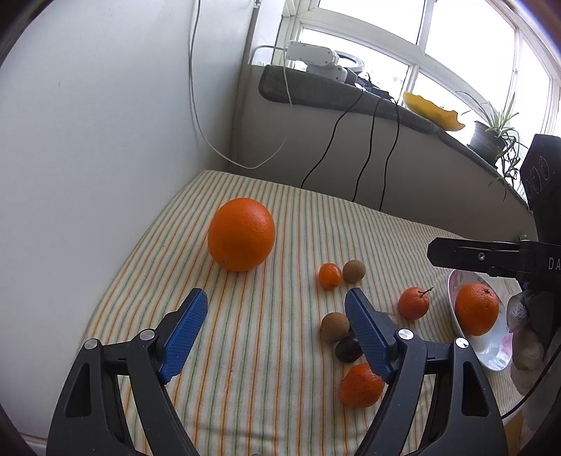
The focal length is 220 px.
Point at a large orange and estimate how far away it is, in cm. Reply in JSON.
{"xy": [242, 227], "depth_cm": 18.3}
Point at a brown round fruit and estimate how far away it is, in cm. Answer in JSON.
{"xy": [353, 269], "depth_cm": 22.0}
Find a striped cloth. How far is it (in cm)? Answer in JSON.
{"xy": [256, 387], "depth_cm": 13.0}
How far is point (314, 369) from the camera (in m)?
0.146
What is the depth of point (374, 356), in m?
0.067
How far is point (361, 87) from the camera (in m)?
0.467
